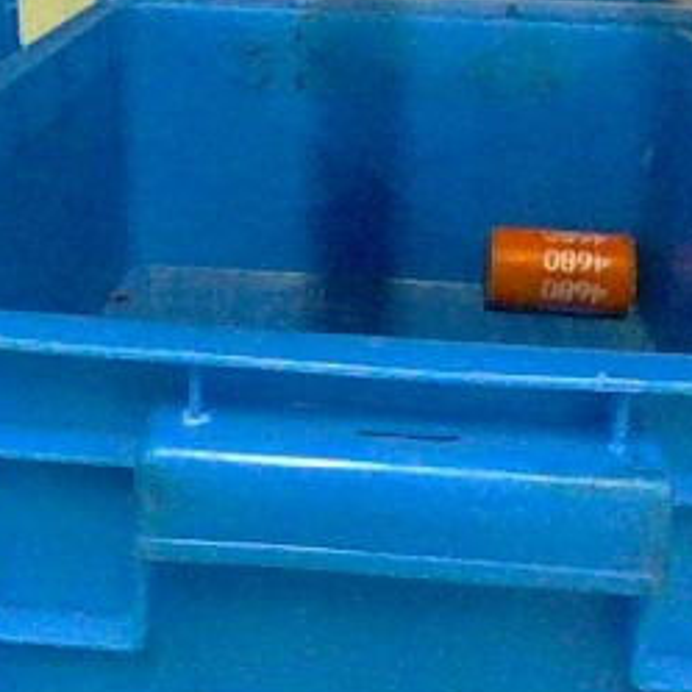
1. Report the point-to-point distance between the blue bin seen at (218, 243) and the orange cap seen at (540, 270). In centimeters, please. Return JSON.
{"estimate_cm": 18.5}
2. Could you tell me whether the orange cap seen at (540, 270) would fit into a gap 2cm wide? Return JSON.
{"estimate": false}
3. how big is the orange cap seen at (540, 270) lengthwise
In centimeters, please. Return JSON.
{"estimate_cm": 7.9}
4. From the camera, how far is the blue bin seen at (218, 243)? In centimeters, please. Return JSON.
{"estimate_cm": 65.4}
